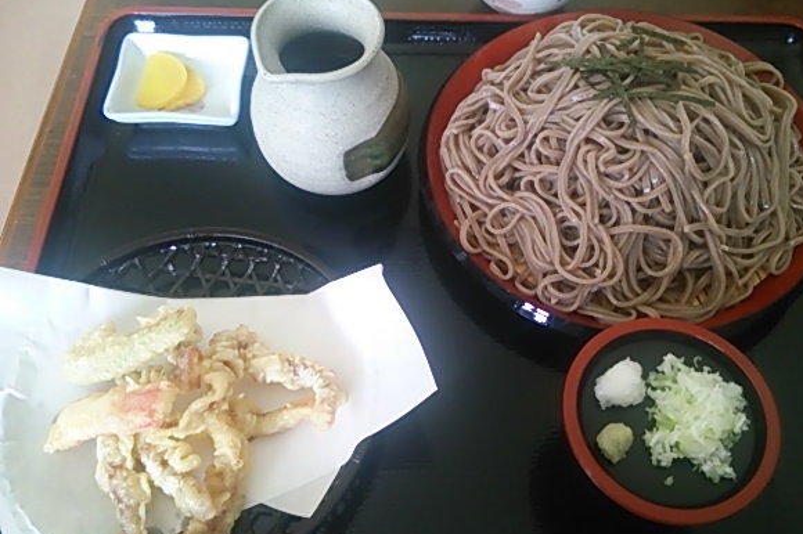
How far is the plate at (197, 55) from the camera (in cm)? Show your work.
Edge pixels: (113, 77), (242, 82)
Physical size ≈ 8.2 cm
Apparent size = sqrt((242 - 113)^2 + (82 - 77)^2) = 129 px
Focal length ≈ 770 px
Depth = focal length * physical size / apparent size = 770 * 8.2 / 129 = 48.9 cm
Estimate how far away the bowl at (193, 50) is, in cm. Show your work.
Edge pixels: (112, 78), (242, 83)
Physical size ≈ 8.2 cm
Apparent size = sqrt((242 - 112)^2 + (83 - 78)^2) = 130 px
Depth = focal length * physical size / apparent size = 770 * 8.2 / 130 = 48.6 cm
